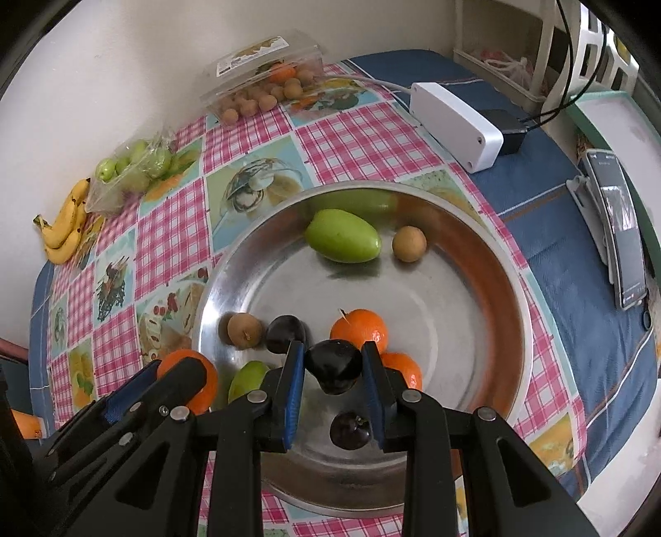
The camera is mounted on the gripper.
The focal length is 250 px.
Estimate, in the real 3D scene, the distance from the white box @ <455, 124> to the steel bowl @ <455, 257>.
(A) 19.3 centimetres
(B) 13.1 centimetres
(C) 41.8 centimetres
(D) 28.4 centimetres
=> (B)
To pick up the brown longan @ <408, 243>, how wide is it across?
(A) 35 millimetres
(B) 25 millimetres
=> (B)
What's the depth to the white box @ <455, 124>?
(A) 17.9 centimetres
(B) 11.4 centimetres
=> (A)
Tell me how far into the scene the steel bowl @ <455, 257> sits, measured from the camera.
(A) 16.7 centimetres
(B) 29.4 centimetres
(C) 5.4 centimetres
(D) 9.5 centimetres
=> (A)
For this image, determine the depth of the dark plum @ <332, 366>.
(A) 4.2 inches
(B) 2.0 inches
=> (A)
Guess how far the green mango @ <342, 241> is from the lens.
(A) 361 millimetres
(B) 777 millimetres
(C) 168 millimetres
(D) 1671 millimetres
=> (C)
